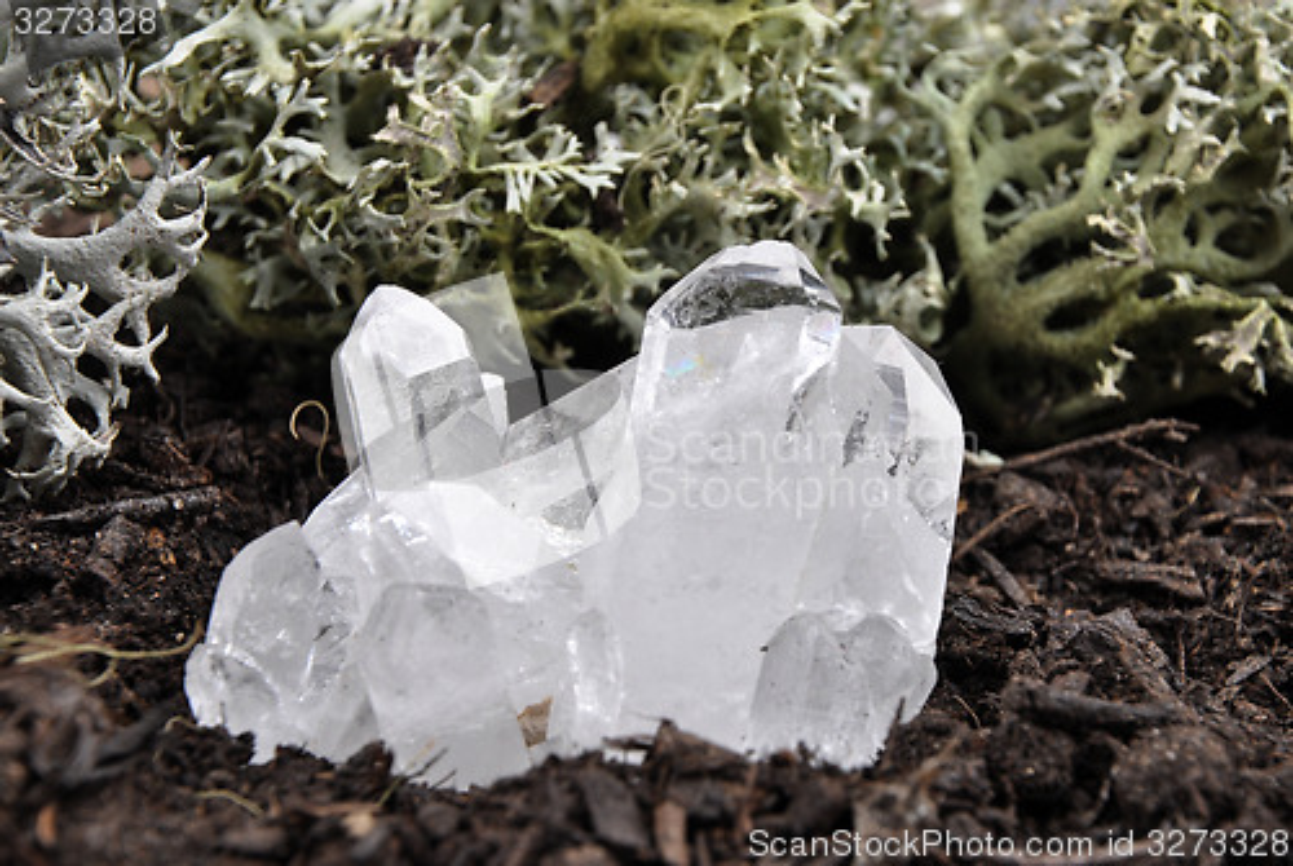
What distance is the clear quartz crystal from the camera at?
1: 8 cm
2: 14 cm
2
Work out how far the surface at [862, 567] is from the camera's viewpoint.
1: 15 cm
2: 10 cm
1
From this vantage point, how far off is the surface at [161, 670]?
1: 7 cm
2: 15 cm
2
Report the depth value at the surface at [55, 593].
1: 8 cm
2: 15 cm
2
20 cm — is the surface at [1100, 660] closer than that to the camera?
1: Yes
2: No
1
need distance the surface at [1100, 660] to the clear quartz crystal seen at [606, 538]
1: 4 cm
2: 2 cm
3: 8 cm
1
